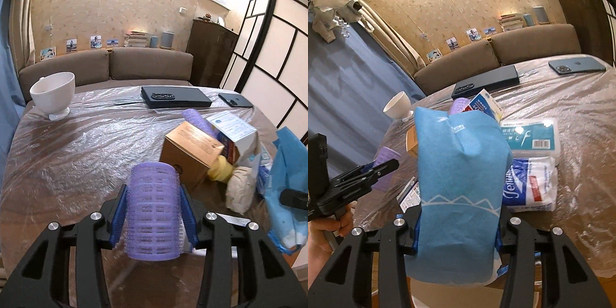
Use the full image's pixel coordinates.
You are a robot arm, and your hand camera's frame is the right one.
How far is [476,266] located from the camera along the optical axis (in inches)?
2.65

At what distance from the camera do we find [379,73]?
1.08m

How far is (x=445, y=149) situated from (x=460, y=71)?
1.52 metres

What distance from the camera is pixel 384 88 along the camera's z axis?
1119 mm

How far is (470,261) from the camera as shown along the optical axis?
67 mm

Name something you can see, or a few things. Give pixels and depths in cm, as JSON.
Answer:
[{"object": "floss box", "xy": [533, 137], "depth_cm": 15.0}, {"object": "tissue pack", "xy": [530, 187], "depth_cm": 11.8}, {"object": "blue fabric bag", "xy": [461, 189], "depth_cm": 7.7}]

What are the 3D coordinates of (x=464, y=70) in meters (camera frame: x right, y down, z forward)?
(0.029, -0.862, 1.324)

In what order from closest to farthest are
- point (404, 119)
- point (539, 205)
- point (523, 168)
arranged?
1. point (539, 205)
2. point (523, 168)
3. point (404, 119)

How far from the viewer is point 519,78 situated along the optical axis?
10.23 inches

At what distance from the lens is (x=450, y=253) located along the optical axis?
2.66 inches

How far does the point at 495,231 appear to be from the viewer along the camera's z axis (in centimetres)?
7.3

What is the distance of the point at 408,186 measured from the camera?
21.6cm

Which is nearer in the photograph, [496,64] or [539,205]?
[539,205]

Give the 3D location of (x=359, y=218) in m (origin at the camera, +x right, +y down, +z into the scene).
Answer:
(-0.248, 0.156, 0.265)

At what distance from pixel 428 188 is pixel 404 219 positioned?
25 millimetres

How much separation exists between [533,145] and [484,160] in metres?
0.09

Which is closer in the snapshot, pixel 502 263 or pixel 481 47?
pixel 502 263

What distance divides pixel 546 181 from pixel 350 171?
0.29 meters
